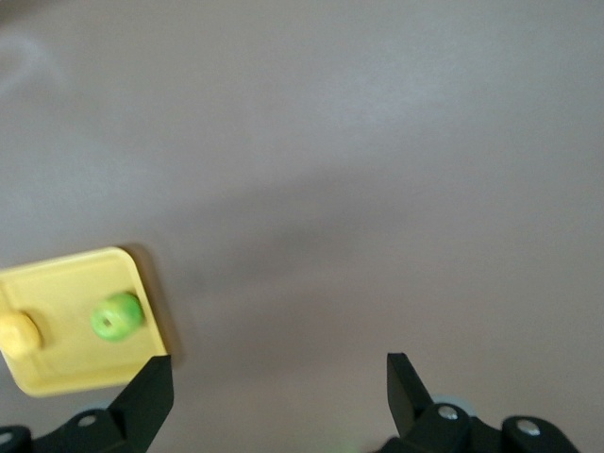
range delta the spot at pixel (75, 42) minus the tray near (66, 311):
-127 mm.
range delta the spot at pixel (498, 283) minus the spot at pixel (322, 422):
-109 mm.
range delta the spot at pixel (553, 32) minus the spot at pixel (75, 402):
-263 mm.
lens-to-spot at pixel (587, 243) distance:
576 mm.
